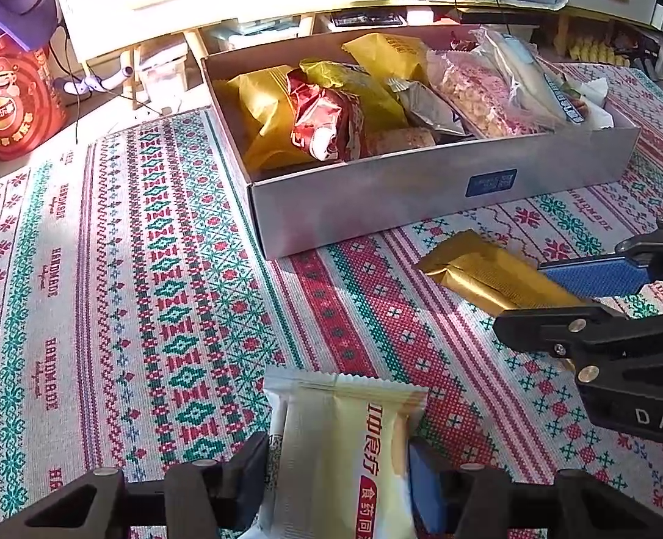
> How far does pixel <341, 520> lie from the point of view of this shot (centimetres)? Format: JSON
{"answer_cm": 12.0}
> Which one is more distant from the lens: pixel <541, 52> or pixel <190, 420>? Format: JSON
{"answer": "pixel <541, 52>"}
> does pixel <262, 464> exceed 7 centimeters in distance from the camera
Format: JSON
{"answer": true}
